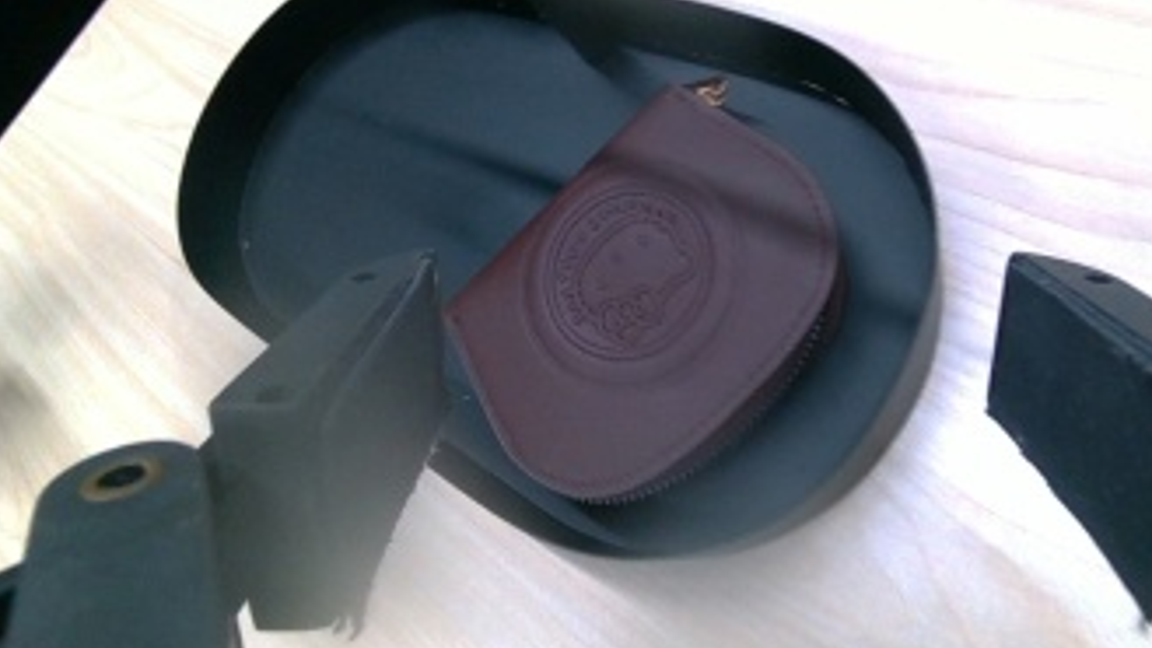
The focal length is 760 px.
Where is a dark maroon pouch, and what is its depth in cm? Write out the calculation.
Pixel: (653, 331)
Edges: (508, 457), (797, 160)
Size in the image = √((797 - 508)² + (457 - 160)²) = 414 px
Physical size ≈ 10.5 cm
Depth = focal length × physical size / size in the image = 760 × 10.5 / 414 = 19.3 cm
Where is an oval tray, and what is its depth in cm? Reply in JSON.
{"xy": [257, 106], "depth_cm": 32.1}
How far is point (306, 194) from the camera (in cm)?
30.7
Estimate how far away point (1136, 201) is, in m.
0.185
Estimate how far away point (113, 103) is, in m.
0.397
